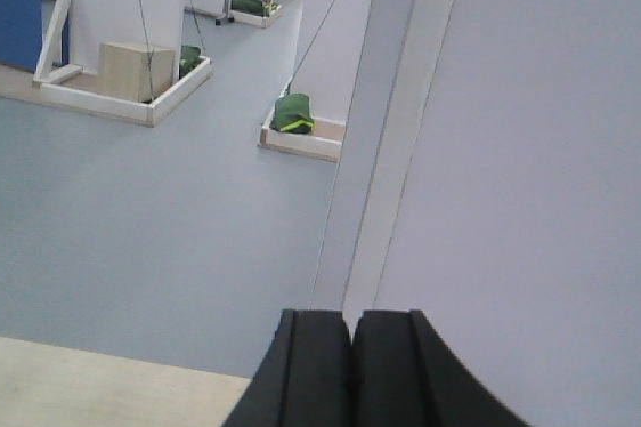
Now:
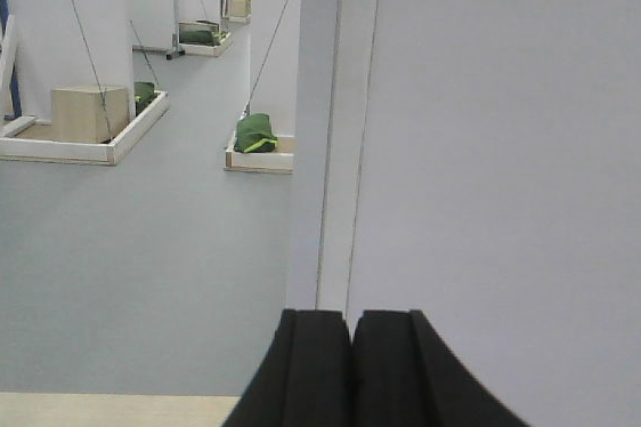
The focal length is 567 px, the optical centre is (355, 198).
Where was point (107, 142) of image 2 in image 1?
[148, 102]
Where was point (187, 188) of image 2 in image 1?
[220, 159]
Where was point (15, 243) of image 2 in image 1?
[49, 192]
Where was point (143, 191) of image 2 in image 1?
[177, 156]
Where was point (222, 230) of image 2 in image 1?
[250, 206]
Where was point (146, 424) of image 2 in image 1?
[154, 392]
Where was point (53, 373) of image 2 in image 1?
[70, 328]
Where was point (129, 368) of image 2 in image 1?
[144, 333]
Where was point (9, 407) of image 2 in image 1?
[25, 355]
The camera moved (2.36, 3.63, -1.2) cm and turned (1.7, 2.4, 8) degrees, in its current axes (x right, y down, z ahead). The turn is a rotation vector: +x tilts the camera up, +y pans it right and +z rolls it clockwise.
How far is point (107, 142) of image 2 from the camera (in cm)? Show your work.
Match in image 1: (148, 102)
Lens distortion: small
With the camera's turn undone = (148, 102) rotated by (-1.7, -2.4, -8) degrees = (111, 149)
Shift in y = 149 - 142 = 7 px, too small to triangulate
Depth by eye: about 282.1 cm
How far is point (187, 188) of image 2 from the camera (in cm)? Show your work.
Match in image 1: (220, 159)
Lens distortion: small
With the camera's turn undone = (220, 159) rotated by (-1.7, -2.4, -8) degrees = (192, 196)
Shift in y = 196 - 188 = 8 px, too small to triangulate
Depth by eye: about 250.2 cm
